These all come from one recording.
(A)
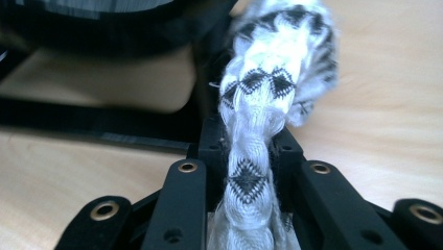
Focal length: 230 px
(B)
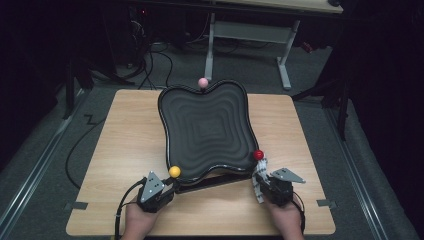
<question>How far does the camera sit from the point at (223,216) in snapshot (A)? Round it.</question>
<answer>~7 cm</answer>
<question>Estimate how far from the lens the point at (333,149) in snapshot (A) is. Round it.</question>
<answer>~15 cm</answer>
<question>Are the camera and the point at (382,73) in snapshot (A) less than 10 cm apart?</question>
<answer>no</answer>
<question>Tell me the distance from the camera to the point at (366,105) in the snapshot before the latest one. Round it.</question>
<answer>~17 cm</answer>
